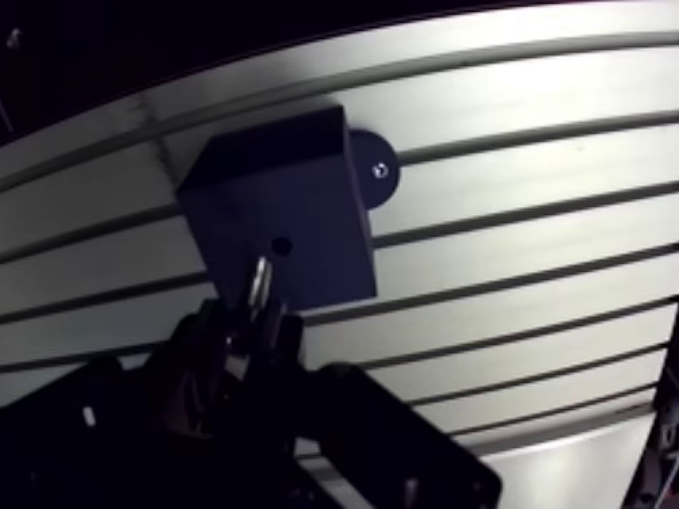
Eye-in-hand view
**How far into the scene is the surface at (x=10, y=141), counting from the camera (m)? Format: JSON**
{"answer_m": 0.269}

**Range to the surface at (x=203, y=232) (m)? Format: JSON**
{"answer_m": 0.225}

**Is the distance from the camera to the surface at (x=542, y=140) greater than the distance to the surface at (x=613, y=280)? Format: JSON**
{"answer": false}

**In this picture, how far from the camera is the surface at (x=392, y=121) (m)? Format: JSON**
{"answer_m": 0.270}

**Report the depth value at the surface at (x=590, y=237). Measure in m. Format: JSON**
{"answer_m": 0.309}

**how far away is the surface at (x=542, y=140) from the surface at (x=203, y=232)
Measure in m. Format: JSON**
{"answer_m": 0.192}

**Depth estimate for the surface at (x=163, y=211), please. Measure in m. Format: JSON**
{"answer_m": 0.303}

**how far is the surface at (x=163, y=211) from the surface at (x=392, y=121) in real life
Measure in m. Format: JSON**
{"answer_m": 0.146}

